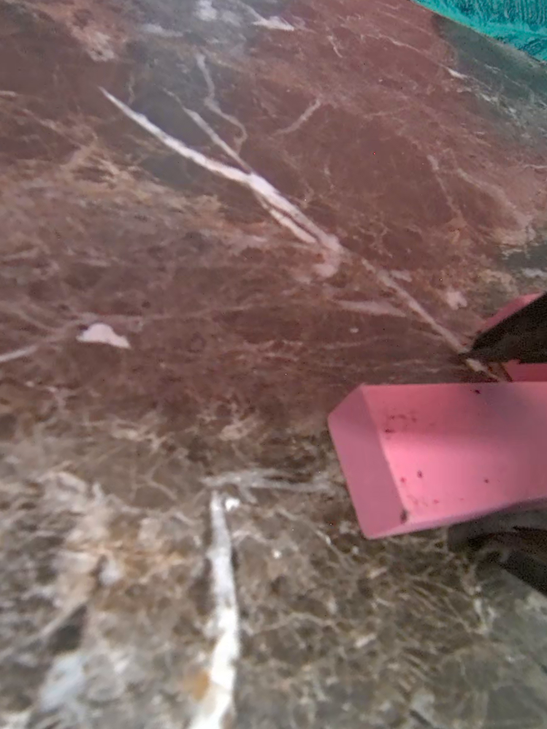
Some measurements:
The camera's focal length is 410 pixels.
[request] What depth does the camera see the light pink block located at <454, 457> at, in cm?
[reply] around 7.3 cm
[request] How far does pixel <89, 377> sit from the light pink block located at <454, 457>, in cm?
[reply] around 6.6 cm
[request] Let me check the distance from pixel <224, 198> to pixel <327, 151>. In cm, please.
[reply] around 5.2 cm
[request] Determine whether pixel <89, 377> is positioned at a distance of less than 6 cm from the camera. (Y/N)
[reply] N
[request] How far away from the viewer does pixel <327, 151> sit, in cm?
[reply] around 16.2 cm
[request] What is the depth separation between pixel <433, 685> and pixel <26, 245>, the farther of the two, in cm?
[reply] around 2.8 cm
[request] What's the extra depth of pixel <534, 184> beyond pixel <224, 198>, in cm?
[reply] around 8.1 cm
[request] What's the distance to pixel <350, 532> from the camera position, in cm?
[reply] around 8.1 cm
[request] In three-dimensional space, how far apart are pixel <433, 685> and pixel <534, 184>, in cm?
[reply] around 21.3 cm
